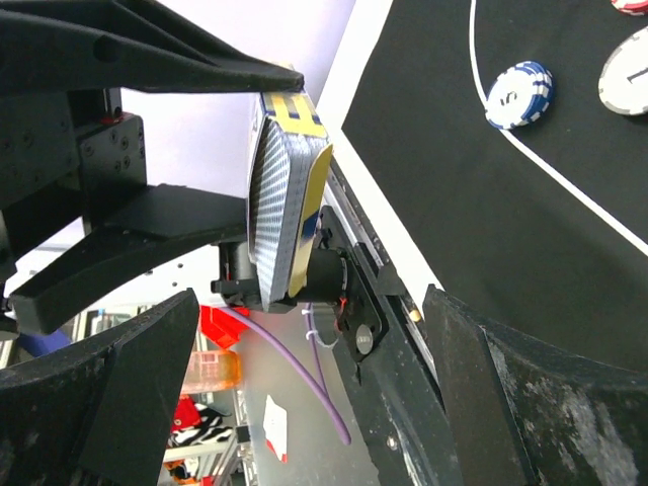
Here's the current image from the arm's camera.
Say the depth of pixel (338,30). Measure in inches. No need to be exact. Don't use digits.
Twenty-two inches
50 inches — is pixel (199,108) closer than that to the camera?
Yep
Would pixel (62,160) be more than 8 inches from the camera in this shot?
Nope
